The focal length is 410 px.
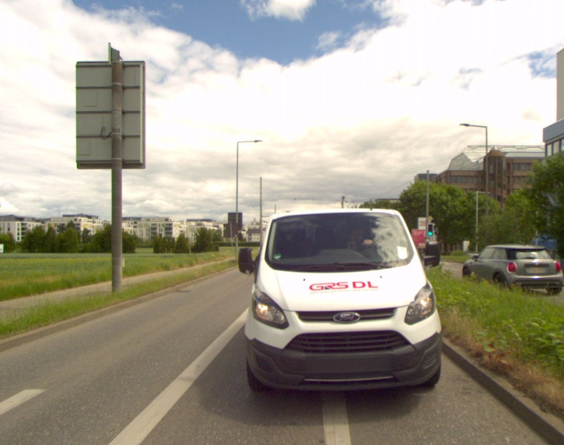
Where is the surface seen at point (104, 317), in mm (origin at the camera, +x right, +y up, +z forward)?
(-3928, -2151, 9382)

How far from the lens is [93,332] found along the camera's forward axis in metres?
8.30

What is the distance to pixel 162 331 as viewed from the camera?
26.9 ft

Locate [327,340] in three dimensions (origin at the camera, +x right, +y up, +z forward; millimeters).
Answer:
(373, -946, 3196)

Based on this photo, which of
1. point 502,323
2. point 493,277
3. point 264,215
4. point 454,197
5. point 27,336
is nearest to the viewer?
point 502,323

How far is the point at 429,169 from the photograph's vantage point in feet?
151

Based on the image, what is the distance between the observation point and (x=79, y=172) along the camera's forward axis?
45.7 ft

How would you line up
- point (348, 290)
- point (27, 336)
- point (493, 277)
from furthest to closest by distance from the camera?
point (493, 277) → point (27, 336) → point (348, 290)

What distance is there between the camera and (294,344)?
335cm

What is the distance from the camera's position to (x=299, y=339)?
3.33m

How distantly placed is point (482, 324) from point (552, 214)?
1711cm

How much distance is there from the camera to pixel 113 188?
43.5ft

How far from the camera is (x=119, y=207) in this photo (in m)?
13.3

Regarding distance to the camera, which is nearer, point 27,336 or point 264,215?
point 27,336

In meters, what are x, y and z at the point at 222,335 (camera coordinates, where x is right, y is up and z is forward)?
(-1.07, -2.11, 7.53)

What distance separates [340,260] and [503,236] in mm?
24392

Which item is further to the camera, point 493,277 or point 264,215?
point 264,215

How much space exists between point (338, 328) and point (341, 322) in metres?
0.06

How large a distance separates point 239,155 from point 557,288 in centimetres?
2861

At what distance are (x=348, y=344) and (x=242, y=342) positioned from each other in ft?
3.68

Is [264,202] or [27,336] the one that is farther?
[264,202]

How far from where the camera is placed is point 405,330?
135 inches

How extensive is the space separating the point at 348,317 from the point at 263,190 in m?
56.1
